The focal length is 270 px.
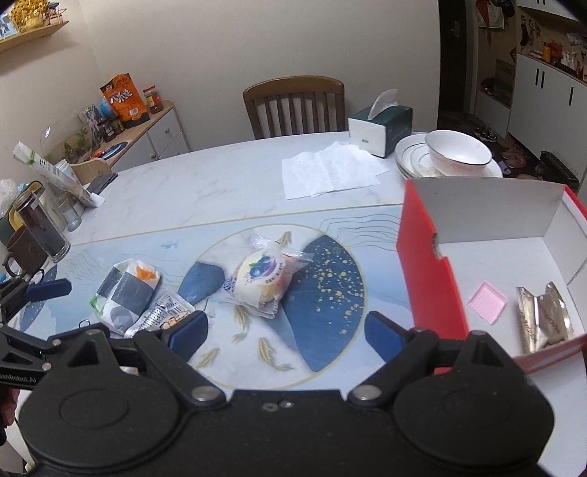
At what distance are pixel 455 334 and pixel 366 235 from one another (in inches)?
8.92

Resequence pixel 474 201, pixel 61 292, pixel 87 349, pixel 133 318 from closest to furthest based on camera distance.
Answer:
pixel 87 349, pixel 61 292, pixel 474 201, pixel 133 318

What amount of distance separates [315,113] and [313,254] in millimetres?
995

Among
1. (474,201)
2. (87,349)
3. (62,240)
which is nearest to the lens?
(87,349)

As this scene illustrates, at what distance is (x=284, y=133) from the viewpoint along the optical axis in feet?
4.072

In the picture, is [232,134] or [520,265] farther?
[232,134]

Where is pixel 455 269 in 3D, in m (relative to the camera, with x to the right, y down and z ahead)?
(0.219, 0.024, 0.307)

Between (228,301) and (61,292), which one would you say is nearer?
(61,292)

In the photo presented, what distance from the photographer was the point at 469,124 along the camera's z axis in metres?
2.168

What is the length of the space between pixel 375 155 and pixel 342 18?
849 millimetres

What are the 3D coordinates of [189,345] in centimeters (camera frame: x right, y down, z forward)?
(-4.3, 4.2, 11.0)

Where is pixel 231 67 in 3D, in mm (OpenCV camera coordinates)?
(-250, -828, 1015)

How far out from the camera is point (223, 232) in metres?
0.431

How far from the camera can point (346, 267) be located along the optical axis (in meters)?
0.345

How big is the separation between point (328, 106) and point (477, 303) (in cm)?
108.2

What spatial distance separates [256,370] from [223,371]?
3.8 centimetres

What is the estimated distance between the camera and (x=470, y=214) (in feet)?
0.971

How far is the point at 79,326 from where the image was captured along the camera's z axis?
0.339 metres

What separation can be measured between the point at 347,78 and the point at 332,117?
0.208 m

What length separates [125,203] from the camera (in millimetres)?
572

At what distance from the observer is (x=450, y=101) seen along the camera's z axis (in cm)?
230.4

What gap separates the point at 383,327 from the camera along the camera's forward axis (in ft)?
0.370

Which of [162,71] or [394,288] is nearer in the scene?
[394,288]
